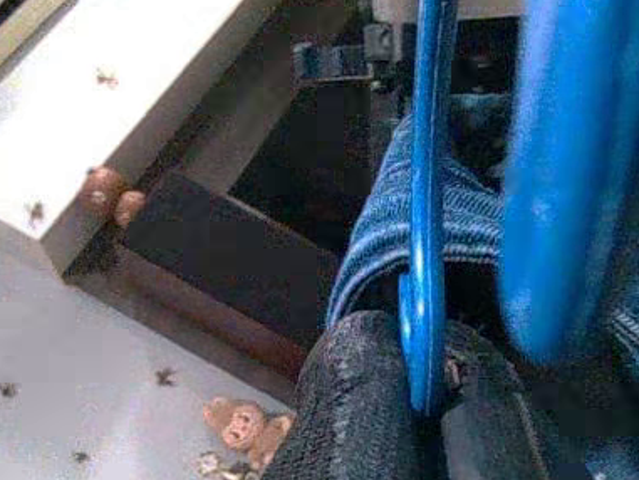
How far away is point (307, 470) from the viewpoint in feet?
0.20

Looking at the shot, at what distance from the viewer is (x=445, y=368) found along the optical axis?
0.07 metres

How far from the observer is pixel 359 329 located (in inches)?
3.01

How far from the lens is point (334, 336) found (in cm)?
7.7

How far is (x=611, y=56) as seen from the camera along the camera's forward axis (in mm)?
79

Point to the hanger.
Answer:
[425,202]

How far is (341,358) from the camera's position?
73 millimetres

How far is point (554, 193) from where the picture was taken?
0.193ft
